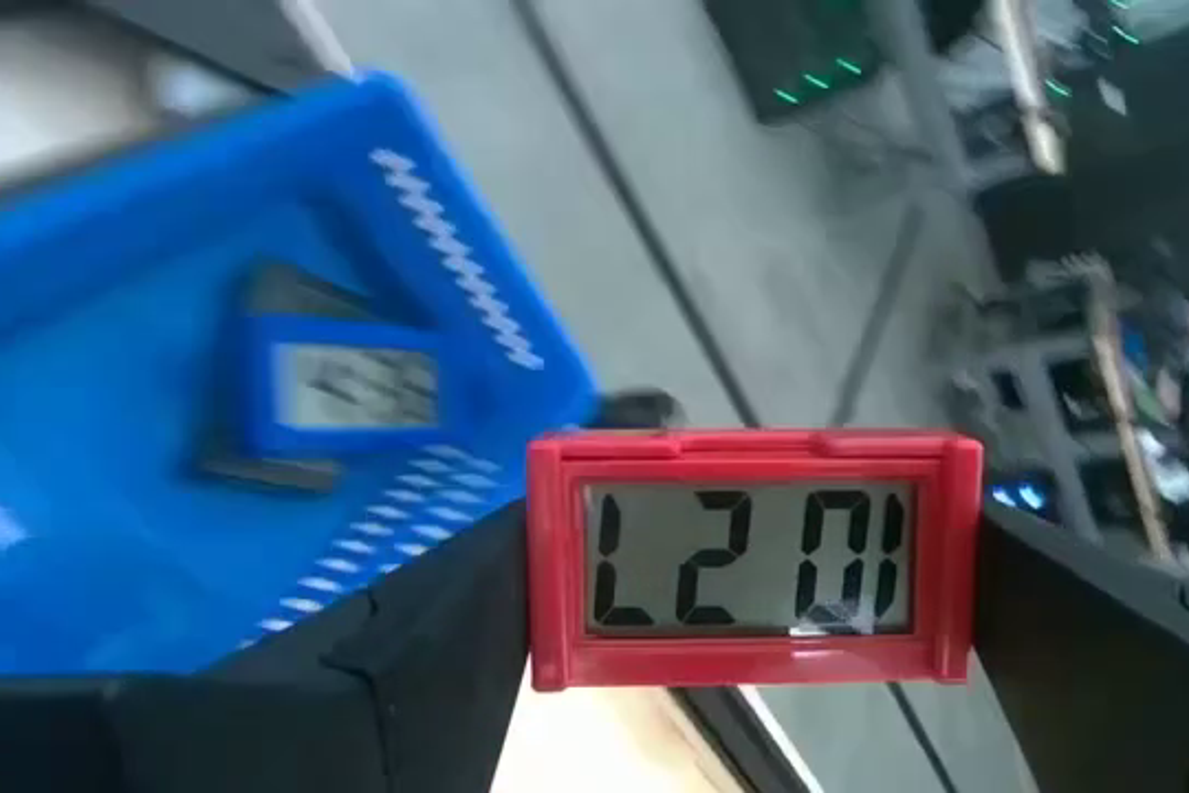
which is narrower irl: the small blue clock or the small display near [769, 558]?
the small display
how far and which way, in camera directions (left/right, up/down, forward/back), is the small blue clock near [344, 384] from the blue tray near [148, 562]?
right 3.6 centimeters, up 4.6 centimeters, forward 2.9 centimeters
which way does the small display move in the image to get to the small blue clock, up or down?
up
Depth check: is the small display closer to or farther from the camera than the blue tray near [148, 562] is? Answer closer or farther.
closer
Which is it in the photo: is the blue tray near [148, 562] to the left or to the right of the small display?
left
